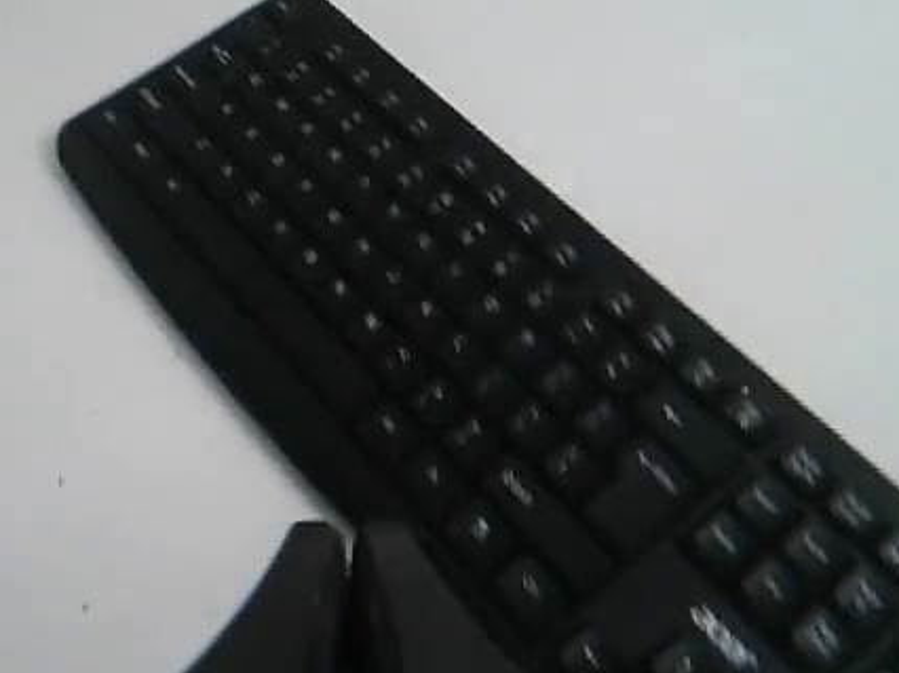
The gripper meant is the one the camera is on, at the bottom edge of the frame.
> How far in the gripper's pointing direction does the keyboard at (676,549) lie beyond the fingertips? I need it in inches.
7.5
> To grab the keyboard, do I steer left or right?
right
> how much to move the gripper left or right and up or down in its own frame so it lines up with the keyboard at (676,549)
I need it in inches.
4.3 right; 3.9 down
